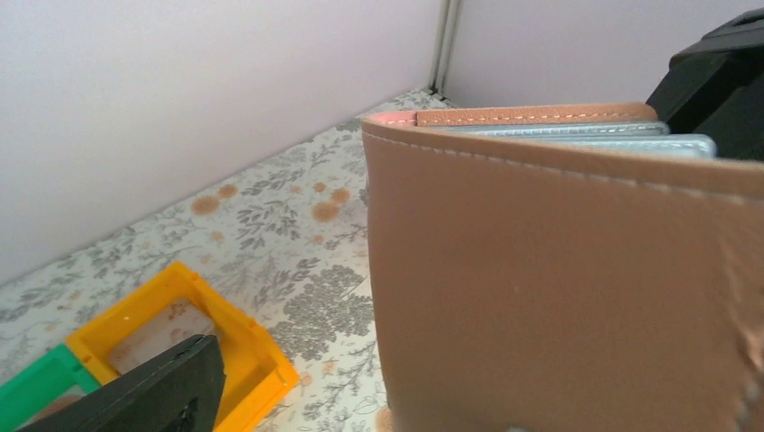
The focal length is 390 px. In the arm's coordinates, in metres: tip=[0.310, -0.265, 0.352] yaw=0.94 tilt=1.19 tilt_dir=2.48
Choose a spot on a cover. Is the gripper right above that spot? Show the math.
Cover: pixel (559, 288)
Spot straight below the gripper: (389, 369)
Offset right in the picture ≈ 0.024 m
Offset up in the picture ≈ -0.007 m, ignoring height (the point only appears above the landing spot because of the viewpoint)
Picture right, in the arm's axes = (cos(yaw), sin(yaw)) = (cos(0.94), sin(0.94)) = (0.590, 0.808)
Picture up, in the arm's axes = (-sin(yaw), cos(yaw)) = (-0.808, 0.590)
Move = offset right × picture right + offset up × picture up = 0.024 × (0.590, 0.808) + (-0.007) × (-0.808, 0.590) = (0.020, 0.015) m
Goal = tip + move = (0.310, -0.265) + (0.020, 0.015) = (0.330, -0.250) m
Distance to move = √(0.020² + 0.015²) = 0.025 m
Lined up (within 0.02 m)? 0.025 ≥ 0.02, so no
